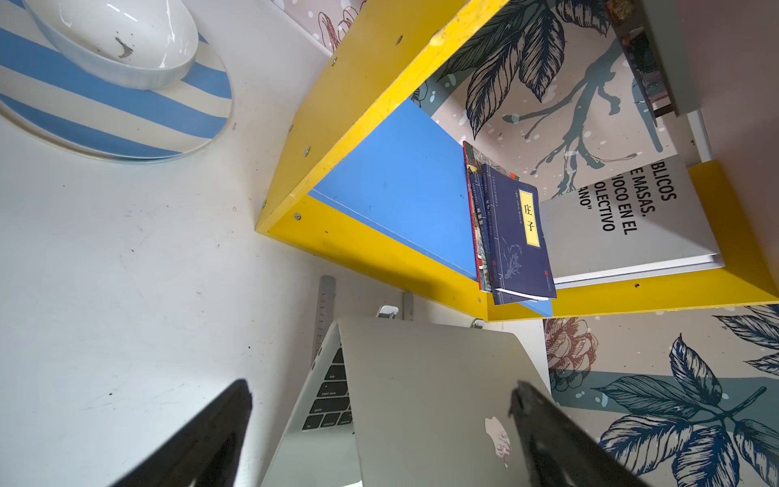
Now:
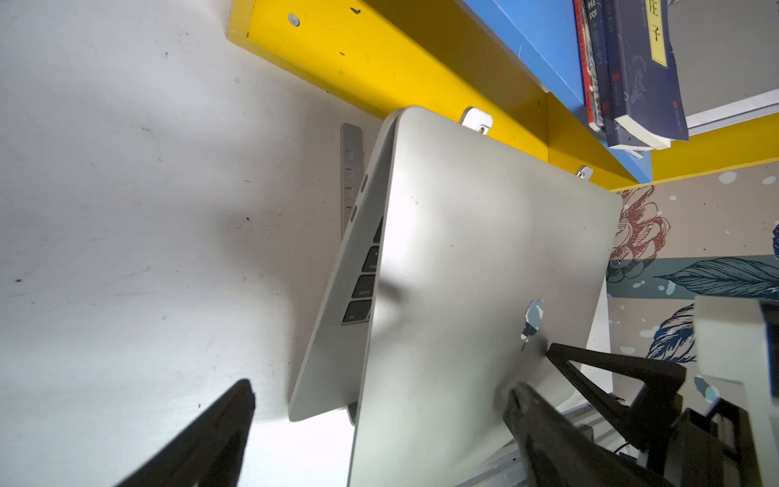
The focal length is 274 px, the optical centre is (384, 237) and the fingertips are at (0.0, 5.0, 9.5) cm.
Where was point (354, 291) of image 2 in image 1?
[311, 409]
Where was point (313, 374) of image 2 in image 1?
[278, 468]
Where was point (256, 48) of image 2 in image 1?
[272, 235]
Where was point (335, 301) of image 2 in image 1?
[298, 416]
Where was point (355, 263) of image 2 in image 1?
[312, 392]
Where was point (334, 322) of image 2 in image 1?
[297, 430]
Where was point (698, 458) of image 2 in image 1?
out of view
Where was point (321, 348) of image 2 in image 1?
[286, 448]
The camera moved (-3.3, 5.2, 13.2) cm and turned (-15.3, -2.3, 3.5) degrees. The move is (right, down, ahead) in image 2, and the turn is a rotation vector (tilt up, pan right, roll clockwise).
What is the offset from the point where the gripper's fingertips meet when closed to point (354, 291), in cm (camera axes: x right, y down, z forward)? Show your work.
In image 1: (311, 409)
Lens distortion: small, but non-square pixels can throw off triangulation
Depth by eye ≈ 15.9 cm
Right of the camera ≈ -1.8 cm
Down from the camera ≈ 2.9 cm
Offset = (right, down, depth) - fingertips = (-1.8, 2.9, 15.9) - (0.0, 5.0, 9.5) = (-1.8, -2.1, 6.4) cm
Between the fingers? no
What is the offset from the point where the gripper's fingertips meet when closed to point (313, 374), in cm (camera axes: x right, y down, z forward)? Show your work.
In image 1: (278, 468)
Lens distortion: small
With the camera's turn undone = (278, 468) rotated by (15.3, 2.3, -3.5) degrees = (316, 366)
Shift in y = 366 - 374 = -8 px, too small to triangulate
Depth by eye ≈ 18.4 cm
Right of the camera ≈ -4.8 cm
Down from the camera ≈ 8.6 cm
Offset = (right, down, depth) - fingertips = (-4.8, 8.6, 18.4) - (0.0, 5.0, 9.5) = (-4.8, 3.6, 8.9) cm
Between the fingers? no
